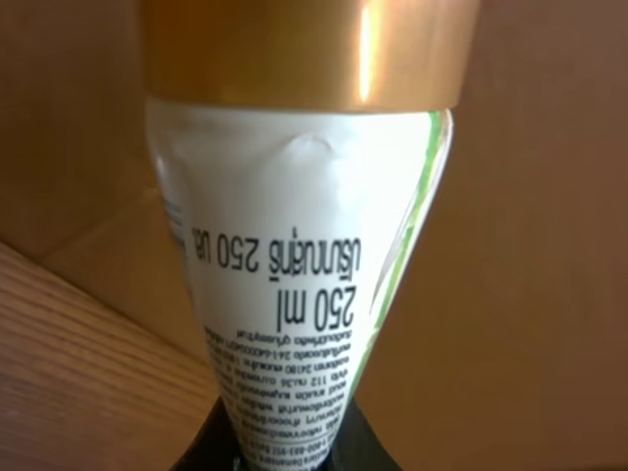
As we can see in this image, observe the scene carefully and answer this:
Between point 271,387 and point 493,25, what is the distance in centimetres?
17.4

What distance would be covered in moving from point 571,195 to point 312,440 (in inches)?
9.10

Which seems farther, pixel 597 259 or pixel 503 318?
pixel 503 318

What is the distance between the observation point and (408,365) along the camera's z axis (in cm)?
38.7

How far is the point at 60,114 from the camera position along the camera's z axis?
0.682ft

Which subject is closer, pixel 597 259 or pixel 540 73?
pixel 540 73

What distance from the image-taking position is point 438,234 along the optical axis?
0.863 ft

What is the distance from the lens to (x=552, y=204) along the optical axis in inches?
9.59

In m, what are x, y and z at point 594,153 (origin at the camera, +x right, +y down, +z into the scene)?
(0.138, -0.040, 0.217)

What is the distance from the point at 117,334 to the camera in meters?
0.314

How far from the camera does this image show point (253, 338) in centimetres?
5.5

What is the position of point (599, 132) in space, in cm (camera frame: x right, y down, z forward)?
(13.5, -4.9, 20.8)

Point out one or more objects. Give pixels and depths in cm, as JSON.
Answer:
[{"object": "plain brown panel", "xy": [577, 196], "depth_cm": 23.9}, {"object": "white plastic tube", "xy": [289, 262], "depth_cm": 5.2}]

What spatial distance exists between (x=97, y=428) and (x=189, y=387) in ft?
0.294

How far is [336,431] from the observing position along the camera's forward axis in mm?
64

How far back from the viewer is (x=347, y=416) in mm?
68

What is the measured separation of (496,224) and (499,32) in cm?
11.6

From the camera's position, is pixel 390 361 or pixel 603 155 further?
pixel 390 361
